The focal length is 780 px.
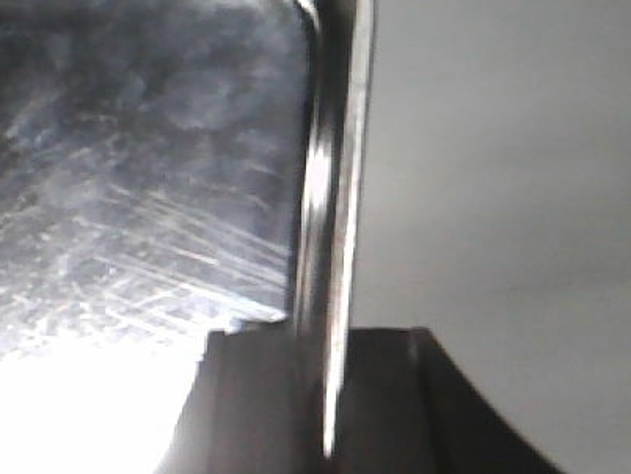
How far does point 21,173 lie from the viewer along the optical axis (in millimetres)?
173

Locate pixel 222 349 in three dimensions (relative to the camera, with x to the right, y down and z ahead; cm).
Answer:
(-1.2, 1.5, 10.3)

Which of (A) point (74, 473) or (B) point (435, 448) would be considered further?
(A) point (74, 473)

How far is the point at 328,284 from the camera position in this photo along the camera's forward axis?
0.129 metres

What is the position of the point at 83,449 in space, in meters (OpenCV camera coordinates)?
(-0.046, 0.042, 0.156)

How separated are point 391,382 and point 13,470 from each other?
0.306 feet

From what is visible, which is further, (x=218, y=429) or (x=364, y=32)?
(x=364, y=32)

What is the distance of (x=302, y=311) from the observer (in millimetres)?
151

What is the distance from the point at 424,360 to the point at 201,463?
31 mm

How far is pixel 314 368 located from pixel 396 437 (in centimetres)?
1.6

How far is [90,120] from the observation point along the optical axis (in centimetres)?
17.5

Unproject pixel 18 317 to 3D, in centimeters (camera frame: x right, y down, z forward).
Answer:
(-6.2, 1.7, 16.4)

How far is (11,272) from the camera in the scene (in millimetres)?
167

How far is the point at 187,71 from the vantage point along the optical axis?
6.96 inches

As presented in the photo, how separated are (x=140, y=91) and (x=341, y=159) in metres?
0.057

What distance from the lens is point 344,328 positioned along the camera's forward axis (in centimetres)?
10.9

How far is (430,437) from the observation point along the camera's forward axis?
8.9cm

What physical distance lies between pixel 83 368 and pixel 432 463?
0.313 ft

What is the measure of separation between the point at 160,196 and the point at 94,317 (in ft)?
0.096

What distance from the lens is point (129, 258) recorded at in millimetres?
167
